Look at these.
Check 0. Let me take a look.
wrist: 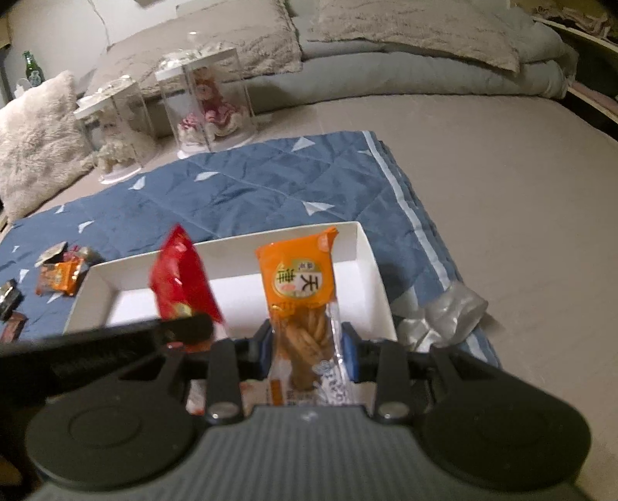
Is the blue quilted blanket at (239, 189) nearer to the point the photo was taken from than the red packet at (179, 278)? no
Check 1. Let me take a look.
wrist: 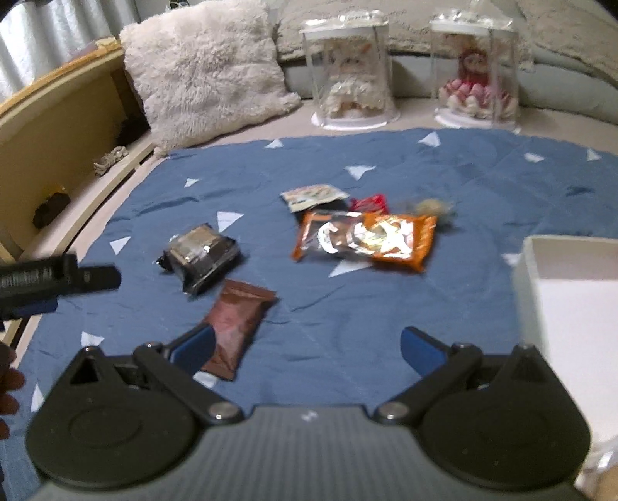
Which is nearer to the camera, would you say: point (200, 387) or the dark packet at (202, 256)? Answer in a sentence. Point (200, 387) is nearer the lens.
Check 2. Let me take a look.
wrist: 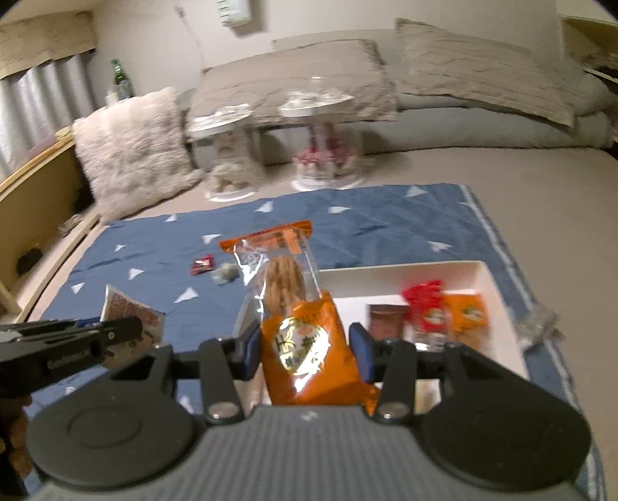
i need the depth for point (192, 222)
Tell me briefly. Somewhere near 25.6 in.
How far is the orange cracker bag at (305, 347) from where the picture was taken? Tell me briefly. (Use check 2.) Close to 4.7 in.
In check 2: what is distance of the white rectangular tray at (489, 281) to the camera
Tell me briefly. 12.6 in.
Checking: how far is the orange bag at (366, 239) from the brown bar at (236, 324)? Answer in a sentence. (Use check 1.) They're about 5.6 in apart.
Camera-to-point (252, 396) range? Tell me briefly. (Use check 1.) Maybe 7.9 in.
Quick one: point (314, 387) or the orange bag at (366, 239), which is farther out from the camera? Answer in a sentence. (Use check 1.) The orange bag at (366, 239) is further.
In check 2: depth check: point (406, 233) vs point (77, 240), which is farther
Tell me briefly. Probably point (77, 240).
